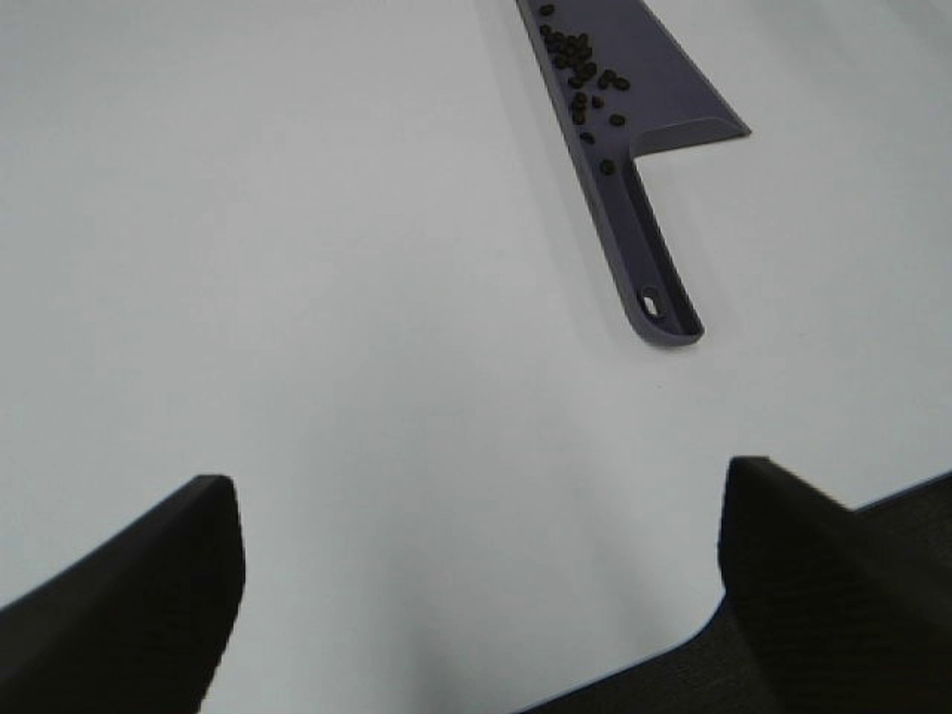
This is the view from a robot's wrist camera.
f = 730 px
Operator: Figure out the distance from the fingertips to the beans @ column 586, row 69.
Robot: Distance is 0.408 meters.
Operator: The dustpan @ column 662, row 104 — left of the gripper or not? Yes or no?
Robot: No.
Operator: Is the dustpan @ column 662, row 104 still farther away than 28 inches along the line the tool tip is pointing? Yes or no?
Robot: No.
